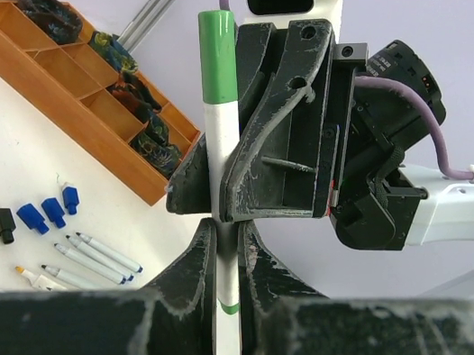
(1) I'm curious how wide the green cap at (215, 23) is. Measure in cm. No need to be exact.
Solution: 1 cm
